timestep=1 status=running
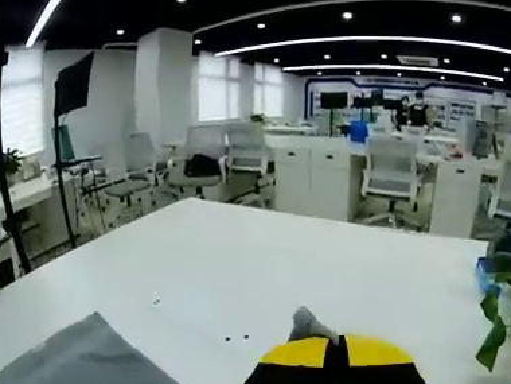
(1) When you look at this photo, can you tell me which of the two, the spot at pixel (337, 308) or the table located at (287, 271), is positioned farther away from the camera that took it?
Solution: table located at (287, 271)
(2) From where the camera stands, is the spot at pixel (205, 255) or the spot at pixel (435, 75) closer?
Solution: spot at pixel (205, 255)
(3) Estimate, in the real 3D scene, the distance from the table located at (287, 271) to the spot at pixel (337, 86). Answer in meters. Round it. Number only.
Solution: 5.2
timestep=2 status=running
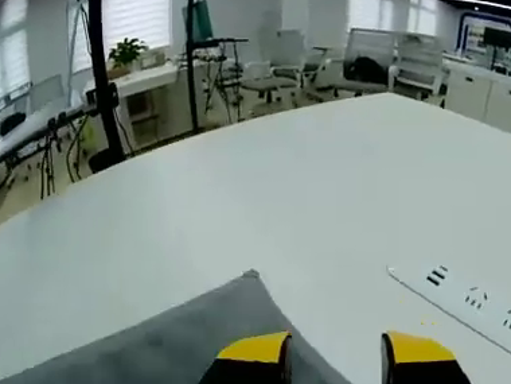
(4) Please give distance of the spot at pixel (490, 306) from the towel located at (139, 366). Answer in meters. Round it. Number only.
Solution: 0.3
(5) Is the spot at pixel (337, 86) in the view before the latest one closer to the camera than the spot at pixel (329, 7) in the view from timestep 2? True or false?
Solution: False.
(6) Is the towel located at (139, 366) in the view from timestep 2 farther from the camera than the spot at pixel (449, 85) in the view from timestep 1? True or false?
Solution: False.
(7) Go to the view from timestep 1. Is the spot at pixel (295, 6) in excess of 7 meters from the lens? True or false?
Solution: False.
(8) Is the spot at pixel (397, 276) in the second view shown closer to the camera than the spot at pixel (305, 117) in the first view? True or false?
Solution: True.
